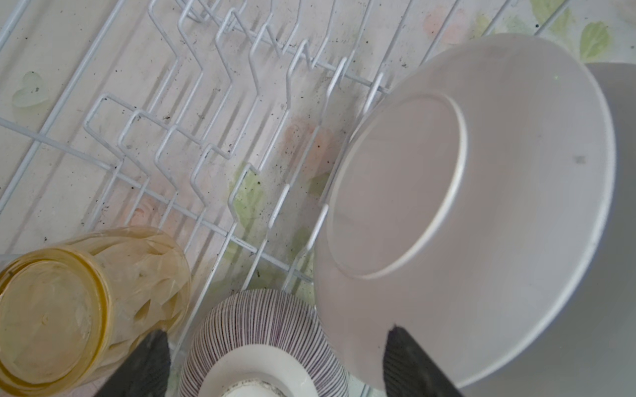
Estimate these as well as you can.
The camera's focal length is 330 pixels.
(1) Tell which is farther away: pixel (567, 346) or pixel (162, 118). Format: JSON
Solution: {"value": "pixel (162, 118)"}
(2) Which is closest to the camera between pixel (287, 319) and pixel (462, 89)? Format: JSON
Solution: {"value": "pixel (462, 89)"}
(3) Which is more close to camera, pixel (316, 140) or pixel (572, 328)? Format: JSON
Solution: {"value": "pixel (572, 328)"}
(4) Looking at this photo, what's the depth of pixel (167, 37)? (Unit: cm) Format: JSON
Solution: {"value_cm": 26.8}
